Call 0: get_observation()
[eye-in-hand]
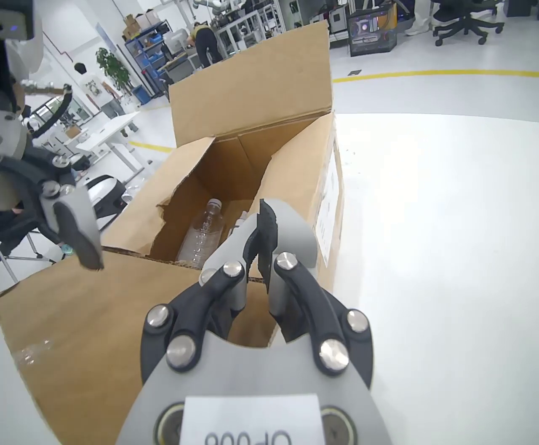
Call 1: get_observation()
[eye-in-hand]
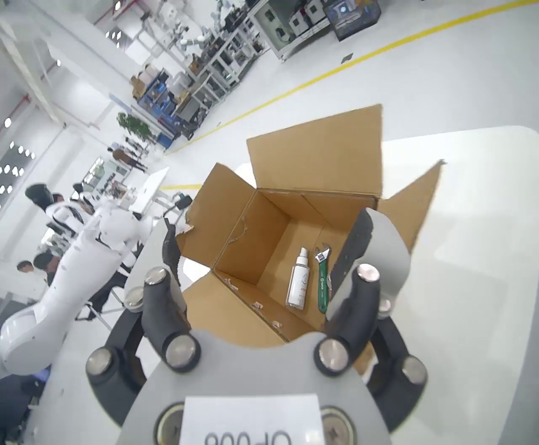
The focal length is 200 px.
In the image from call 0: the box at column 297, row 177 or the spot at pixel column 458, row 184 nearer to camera Going with the box at column 297, row 177.
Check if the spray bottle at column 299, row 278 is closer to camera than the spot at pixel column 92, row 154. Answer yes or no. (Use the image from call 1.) Yes.
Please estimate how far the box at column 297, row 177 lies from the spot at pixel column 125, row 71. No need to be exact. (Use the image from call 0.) About 7.04 meters apart.
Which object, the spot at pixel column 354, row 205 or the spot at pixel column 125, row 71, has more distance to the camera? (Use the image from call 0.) That's the spot at pixel column 125, row 71.
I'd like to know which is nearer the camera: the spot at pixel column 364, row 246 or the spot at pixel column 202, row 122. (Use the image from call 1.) The spot at pixel column 364, row 246 sits closer.
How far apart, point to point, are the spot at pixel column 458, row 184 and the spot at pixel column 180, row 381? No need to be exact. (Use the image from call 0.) Somewhere around 0.42 meters.
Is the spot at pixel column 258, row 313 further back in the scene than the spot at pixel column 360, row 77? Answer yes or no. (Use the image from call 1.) No.
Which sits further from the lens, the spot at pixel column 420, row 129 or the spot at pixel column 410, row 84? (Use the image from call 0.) The spot at pixel column 410, row 84, it's more distant.
